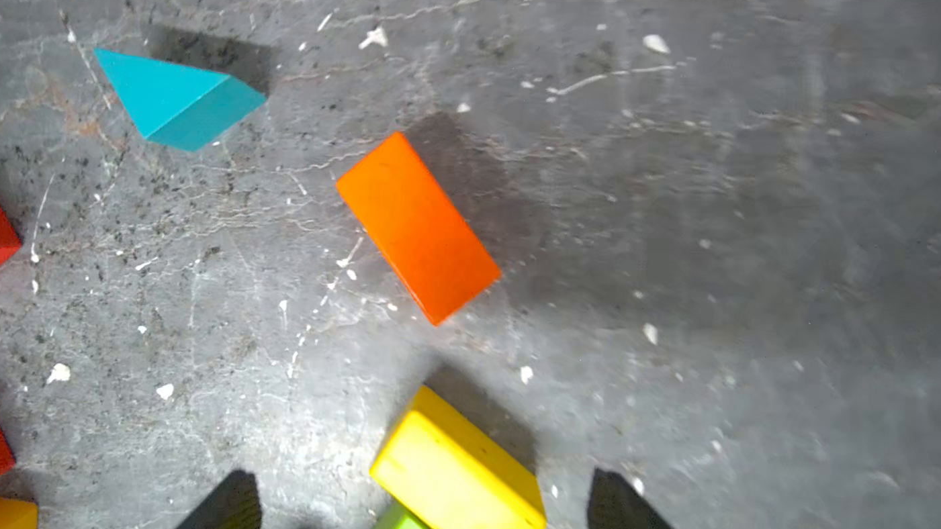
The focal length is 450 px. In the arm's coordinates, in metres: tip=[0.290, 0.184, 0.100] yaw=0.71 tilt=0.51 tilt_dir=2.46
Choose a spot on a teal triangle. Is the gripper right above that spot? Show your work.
Teal triangle: at (156, 86)
Spot straight below the gripper: (458, 374)
Gap right in the image ~ -0.109 m
Gap up in the image ~ 0.103 m
Image right, in the arm's axes = (cos(yaw), sin(yaw)) = (cos(0.71), sin(0.71)) = (0.758, 0.652)
Image up, in the arm's axes = (-sin(yaw), cos(yaw)) = (-0.652, 0.758)
Move = gap right * image right + gap up * image up = -0.109 * (0.758, 0.652) + 0.103 * (-0.652, 0.758) = (-0.150, 0.007) m
New position = tip + move = (0.290, 0.184) + (-0.150, 0.007) = (0.140, 0.191) m
Length of the move = sqrt((-0.150)**2 + 0.007**2) = 0.150 m
Lined up (within 0.02 m)? 0.150 >= 0.02, so no
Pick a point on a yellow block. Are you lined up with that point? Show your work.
Yellow block: at (442, 466)
Spot straight below the gripper: (458, 374)
Gap right in the image ~ -0.004 m
Gap up in the image ~ -0.023 m
Image right, in the arm's axes = (cos(yaw), sin(yaw)) = (cos(0.71), sin(0.71)) = (0.758, 0.652)
Image up, in the arm's axes = (-sin(yaw), cos(yaw)) = (-0.652, 0.758)
Move = gap right * image right + gap up * image up = -0.004 * (0.758, 0.652) + (-0.023) * (-0.652, 0.758) = (0.012, -0.020) m
New position = tip + move = (0.290, 0.184) + (0.012, -0.020) = (0.302, 0.164) m
Length of the move = sqrt(0.012**2 + (-0.020)**2) = 0.023 m
Lined up (within 0.02 m)? 0.023 >= 0.02, so no
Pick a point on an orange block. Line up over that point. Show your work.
Orange block: at (411, 220)
Spot straight below the gripper: (458, 374)
Gap right in the image ~ -0.015 m
Gap up in the image ~ 0.058 m
Image right, in the arm's axes = (cos(yaw), sin(yaw)) = (cos(0.71), sin(0.71)) = (0.758, 0.652)
Image up, in the arm's axes = (-sin(yaw), cos(yaw)) = (-0.652, 0.758)
Move = gap right * image right + gap up * image up = -0.015 * (0.758, 0.652) + 0.058 * (-0.652, 0.758) = (-0.049, 0.034) m
New position = tip + move = (0.290, 0.184) + (-0.049, 0.034) = (0.241, 0.218) m
Length of the move = sqrt((-0.049)**2 + 0.034**2) = 0.060 m
Already lined up (within 0.02 m)? 0.060 >= 0.02, so no
